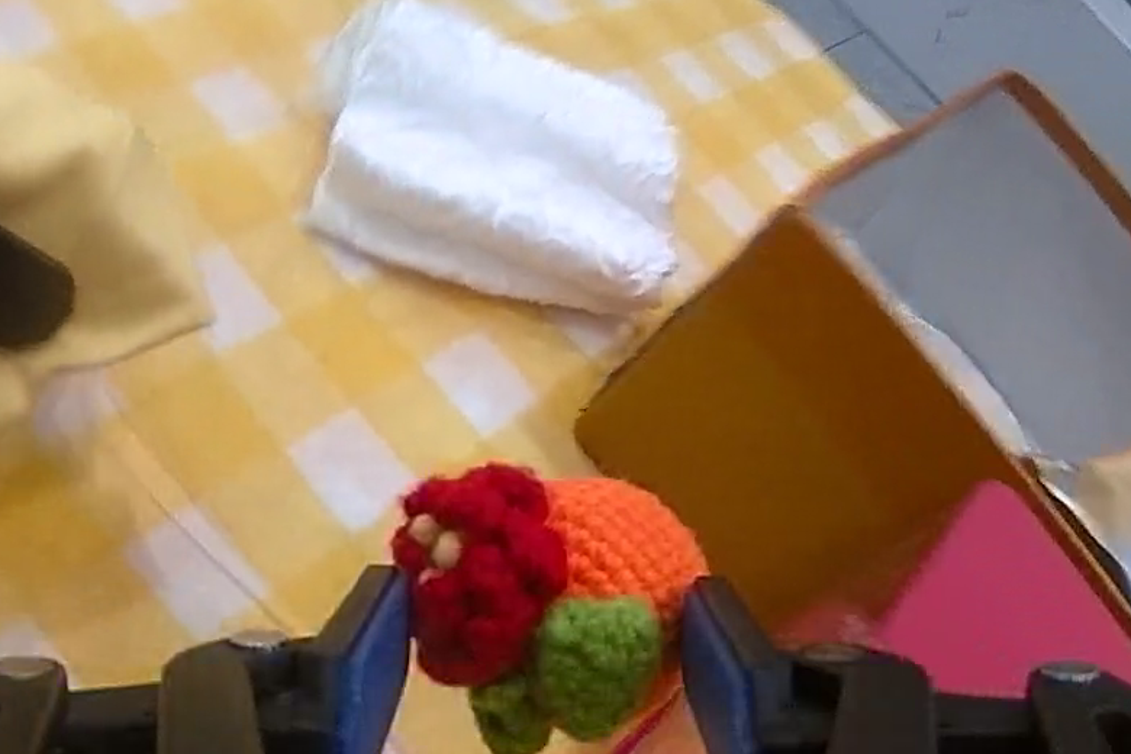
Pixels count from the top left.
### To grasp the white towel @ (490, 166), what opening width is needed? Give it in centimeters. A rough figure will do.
12 centimeters.

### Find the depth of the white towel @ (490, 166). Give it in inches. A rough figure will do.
14 inches.

